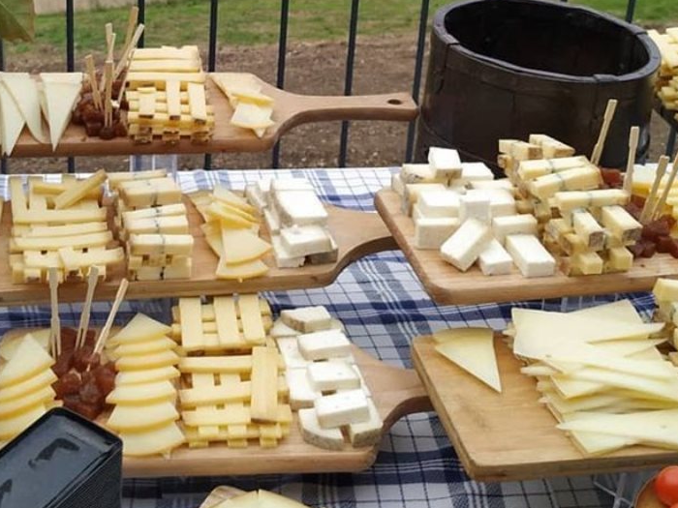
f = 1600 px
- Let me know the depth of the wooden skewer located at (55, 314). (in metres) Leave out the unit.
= 1.54
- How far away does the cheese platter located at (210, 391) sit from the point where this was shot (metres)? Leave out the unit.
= 1.52
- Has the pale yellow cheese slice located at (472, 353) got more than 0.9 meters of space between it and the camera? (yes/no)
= yes
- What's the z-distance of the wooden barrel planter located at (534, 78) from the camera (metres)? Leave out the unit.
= 1.75
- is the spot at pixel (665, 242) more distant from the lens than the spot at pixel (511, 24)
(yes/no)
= no
